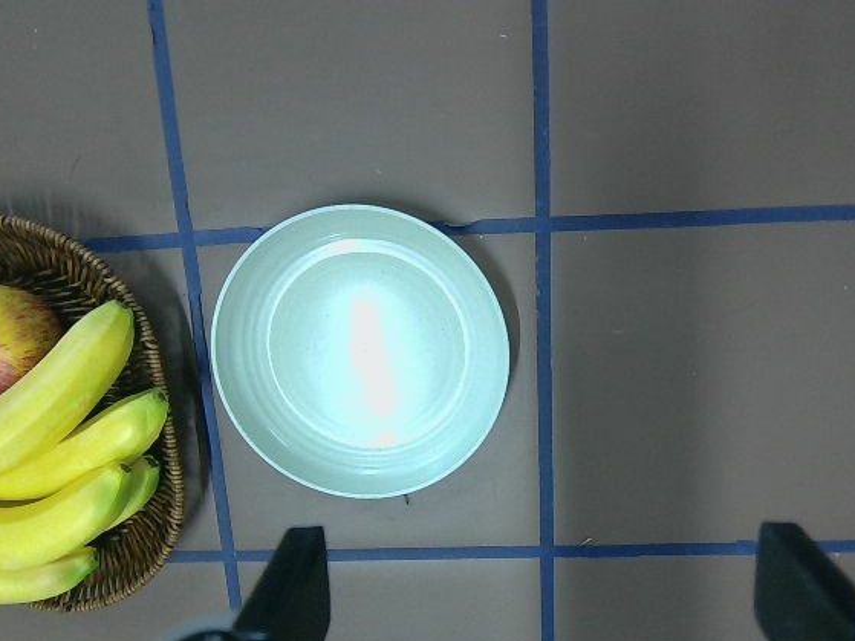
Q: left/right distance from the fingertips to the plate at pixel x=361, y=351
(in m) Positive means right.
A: -0.106
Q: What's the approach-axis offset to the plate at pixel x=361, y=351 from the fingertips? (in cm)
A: 32.6
